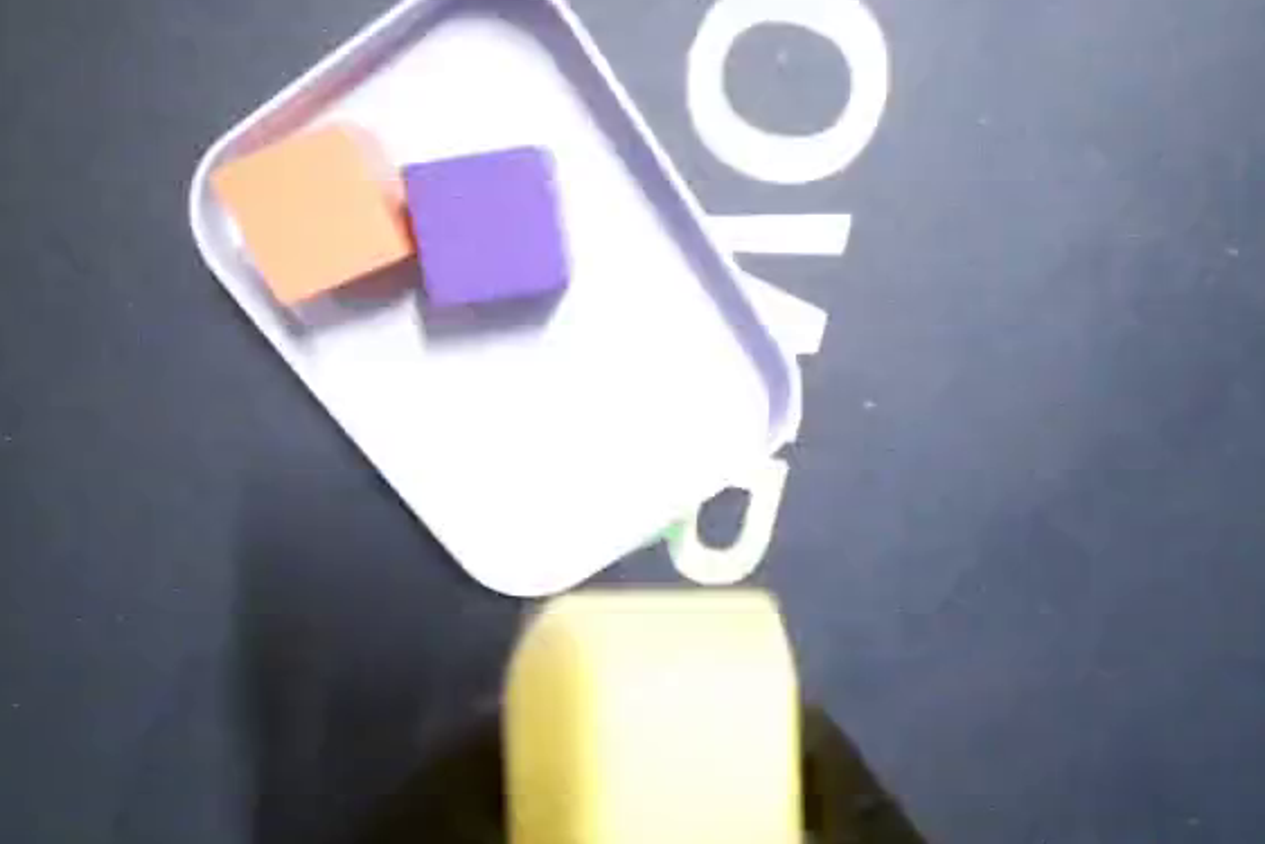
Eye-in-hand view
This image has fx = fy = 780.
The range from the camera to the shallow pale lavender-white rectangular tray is 17 centimetres.
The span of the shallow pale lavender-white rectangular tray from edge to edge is 12 centimetres.
